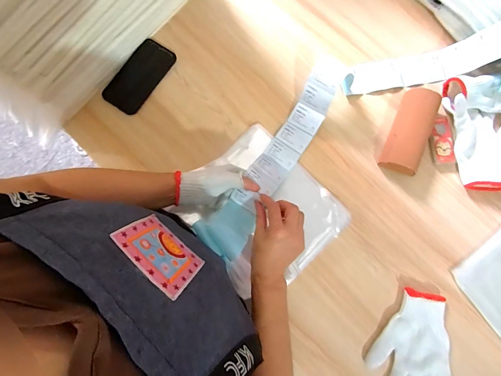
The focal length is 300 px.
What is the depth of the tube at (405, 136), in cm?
54.0
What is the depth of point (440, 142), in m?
0.538
